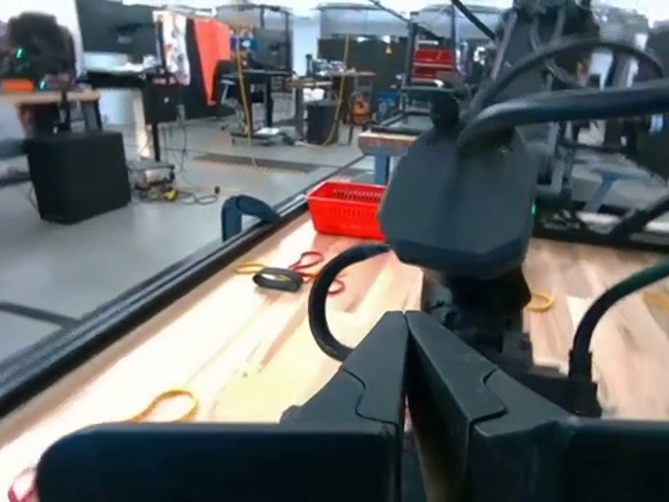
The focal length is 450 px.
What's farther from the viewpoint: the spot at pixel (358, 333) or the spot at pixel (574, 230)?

spot at pixel (574, 230)

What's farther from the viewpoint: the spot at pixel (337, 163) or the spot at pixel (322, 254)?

spot at pixel (337, 163)

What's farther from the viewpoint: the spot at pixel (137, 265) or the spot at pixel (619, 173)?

spot at pixel (137, 265)

